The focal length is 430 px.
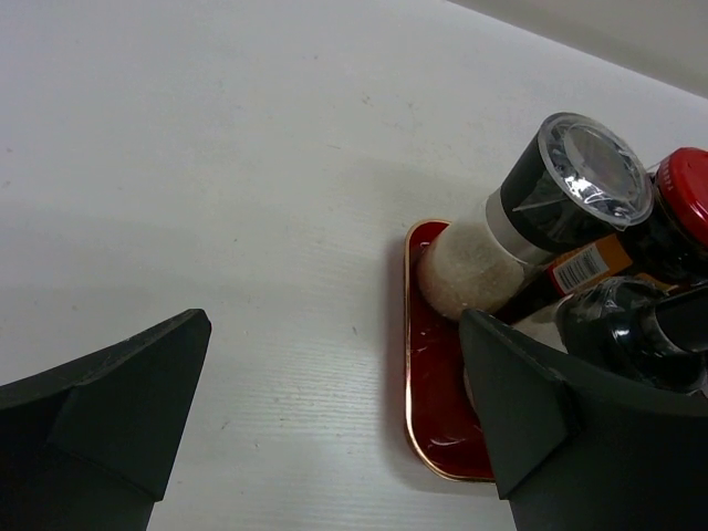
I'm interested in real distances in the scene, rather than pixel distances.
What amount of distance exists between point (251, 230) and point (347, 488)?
163 mm

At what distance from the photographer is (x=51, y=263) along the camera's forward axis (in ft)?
0.76

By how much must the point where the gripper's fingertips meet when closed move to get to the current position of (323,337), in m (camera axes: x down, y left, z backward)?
(0.023, 0.009, -0.111)

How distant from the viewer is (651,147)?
487mm

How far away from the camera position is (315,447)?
0.23m

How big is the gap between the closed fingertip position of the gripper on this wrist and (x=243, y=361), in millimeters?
109

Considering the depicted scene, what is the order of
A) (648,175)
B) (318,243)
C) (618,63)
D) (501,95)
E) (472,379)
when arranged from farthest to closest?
(618,63) > (501,95) > (318,243) > (648,175) > (472,379)

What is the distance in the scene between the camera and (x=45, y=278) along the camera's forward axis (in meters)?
0.23

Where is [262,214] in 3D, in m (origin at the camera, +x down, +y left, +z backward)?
(-0.038, 0.055, -0.287)

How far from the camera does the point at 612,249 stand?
0.23 m

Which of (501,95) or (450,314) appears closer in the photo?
(450,314)

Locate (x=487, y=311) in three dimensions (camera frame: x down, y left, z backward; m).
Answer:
(0.025, -0.089, -0.270)

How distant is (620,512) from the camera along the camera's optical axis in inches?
2.63

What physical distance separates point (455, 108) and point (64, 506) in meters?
0.41

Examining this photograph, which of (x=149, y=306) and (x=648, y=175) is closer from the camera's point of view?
(x=648, y=175)

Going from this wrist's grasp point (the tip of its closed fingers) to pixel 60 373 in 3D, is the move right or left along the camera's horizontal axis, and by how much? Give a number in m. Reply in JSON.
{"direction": "left", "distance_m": 0.055}

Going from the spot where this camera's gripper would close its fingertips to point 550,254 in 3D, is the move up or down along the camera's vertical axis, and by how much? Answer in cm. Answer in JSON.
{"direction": "up", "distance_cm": 2.5}

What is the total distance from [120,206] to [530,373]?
25.0cm

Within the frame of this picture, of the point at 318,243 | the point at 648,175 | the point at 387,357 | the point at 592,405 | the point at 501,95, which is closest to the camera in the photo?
the point at 592,405

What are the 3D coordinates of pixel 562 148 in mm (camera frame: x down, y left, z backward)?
(-55, -97, -191)

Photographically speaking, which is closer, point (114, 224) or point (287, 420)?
point (287, 420)

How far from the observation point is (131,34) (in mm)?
327

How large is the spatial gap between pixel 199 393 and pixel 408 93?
1.034 ft

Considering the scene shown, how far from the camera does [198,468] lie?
20.9 cm

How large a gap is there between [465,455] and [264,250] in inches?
6.81

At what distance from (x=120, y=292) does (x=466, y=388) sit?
21.0 centimetres

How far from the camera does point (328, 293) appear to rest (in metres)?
0.28
